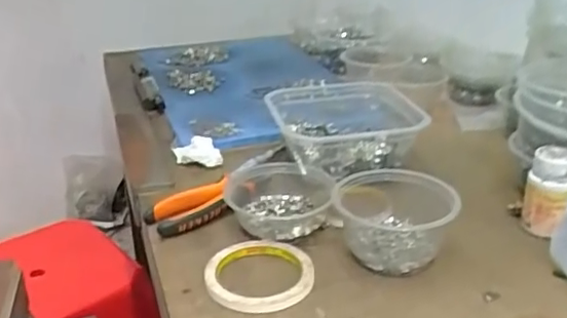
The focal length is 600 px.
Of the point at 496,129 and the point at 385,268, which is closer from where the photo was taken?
the point at 385,268

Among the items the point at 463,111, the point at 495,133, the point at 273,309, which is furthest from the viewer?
the point at 463,111

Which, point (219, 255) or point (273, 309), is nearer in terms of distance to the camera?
point (273, 309)

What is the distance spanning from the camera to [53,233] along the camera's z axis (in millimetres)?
1077

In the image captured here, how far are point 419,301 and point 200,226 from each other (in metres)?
0.23

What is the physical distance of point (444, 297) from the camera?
0.52 m

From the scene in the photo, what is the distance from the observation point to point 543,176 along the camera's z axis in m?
0.58

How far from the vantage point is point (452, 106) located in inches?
36.73

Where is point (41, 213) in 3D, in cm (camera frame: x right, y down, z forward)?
(-66.7, 15.1, 166.1)

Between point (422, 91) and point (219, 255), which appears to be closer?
point (219, 255)

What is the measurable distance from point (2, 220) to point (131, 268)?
830mm

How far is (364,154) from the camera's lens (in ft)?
2.23

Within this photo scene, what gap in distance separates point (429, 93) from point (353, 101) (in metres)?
0.17

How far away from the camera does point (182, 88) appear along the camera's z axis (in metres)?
1.00

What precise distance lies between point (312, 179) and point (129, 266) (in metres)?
0.48

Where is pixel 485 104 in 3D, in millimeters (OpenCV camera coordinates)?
(308, -84, 915)

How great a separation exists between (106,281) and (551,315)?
691mm

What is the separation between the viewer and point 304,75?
106.7 cm

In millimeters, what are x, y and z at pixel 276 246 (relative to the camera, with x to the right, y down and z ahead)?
(-6, 84, 577)

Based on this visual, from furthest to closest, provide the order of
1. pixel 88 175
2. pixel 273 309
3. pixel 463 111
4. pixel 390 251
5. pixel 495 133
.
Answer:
1. pixel 88 175
2. pixel 463 111
3. pixel 495 133
4. pixel 390 251
5. pixel 273 309

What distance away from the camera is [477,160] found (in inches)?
30.05

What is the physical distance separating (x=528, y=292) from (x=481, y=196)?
16.5cm

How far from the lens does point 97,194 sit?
160.1 centimetres
